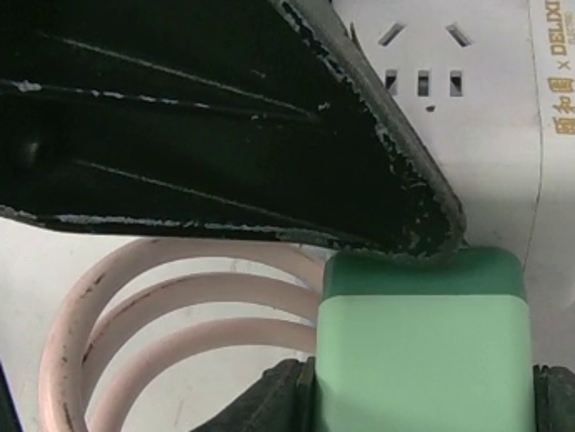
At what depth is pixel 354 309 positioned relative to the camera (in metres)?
0.136

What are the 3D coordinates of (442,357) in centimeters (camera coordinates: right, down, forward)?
(2.8, 2.5, 12.6)

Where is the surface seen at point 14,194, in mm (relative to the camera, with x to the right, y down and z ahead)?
(-41, -3, 124)

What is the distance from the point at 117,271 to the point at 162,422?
0.152 meters

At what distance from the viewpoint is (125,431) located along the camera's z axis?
32.8 cm

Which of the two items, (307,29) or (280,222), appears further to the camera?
(280,222)

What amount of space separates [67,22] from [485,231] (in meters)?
0.079

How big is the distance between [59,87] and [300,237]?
0.147 feet

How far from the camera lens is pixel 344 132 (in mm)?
120

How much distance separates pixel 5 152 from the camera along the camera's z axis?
12.2cm

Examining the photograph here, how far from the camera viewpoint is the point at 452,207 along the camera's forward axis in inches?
5.02

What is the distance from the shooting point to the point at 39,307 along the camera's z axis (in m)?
0.417

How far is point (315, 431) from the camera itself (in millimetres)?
125

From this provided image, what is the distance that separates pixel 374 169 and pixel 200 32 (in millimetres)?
34

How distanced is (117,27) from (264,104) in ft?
0.076

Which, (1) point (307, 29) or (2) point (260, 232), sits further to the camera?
(2) point (260, 232)

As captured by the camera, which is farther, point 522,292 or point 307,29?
point 522,292

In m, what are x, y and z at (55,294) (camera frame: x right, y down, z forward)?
(-0.119, 0.043, 0.411)

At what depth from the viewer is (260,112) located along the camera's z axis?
0.119 metres

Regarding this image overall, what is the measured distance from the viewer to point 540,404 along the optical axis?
12.0 cm

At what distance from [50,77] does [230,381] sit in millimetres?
199
